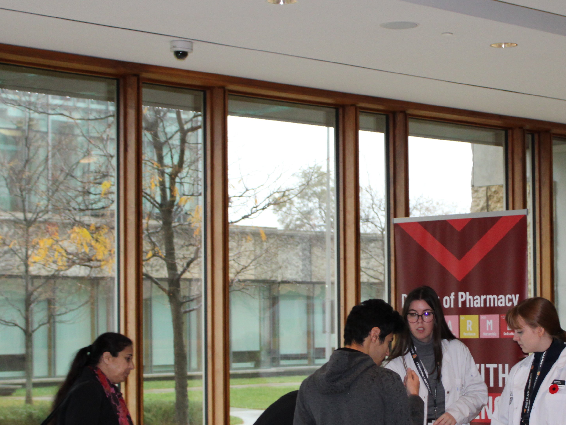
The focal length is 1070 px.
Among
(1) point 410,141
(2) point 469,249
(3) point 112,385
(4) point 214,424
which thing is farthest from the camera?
(1) point 410,141

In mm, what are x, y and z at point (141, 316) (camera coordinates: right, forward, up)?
(-1057, 8151, -779)

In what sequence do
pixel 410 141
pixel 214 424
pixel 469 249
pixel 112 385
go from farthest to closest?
pixel 410 141 → pixel 214 424 → pixel 469 249 → pixel 112 385

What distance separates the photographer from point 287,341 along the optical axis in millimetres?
8898

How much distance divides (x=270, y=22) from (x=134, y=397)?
3.02 m

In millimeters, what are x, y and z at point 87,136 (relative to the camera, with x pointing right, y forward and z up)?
(-1422, 8076, 551)

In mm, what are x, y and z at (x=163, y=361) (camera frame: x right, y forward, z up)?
(-914, 8322, -1146)

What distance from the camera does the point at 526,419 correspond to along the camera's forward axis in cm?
466

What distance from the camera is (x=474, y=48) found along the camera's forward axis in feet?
25.1

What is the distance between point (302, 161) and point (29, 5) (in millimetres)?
3097

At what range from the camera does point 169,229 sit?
8.40 metres

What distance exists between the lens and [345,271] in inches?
364

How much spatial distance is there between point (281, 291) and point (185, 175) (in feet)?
4.13

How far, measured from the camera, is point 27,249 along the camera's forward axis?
306 inches

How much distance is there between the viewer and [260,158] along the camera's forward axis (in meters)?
8.91

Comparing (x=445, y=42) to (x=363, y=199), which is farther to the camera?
(x=363, y=199)

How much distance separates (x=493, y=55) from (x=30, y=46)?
3302 mm

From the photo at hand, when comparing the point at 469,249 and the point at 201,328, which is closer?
the point at 469,249

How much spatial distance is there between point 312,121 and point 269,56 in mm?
1427

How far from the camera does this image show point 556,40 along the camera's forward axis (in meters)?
7.32

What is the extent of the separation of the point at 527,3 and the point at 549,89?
2.56 meters

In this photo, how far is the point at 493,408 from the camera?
22.2ft

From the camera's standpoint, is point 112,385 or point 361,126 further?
point 361,126
